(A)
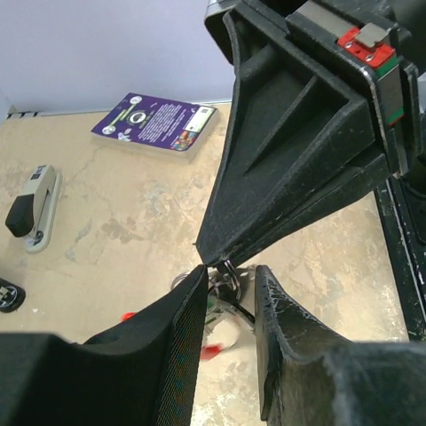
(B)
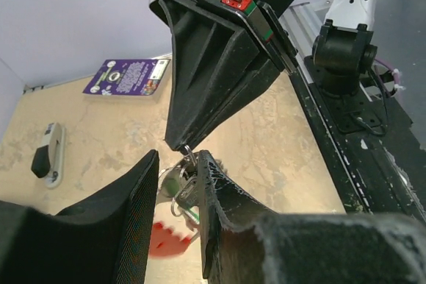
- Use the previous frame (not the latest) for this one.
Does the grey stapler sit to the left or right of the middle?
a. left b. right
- a. left
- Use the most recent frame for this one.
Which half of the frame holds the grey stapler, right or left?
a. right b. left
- b. left
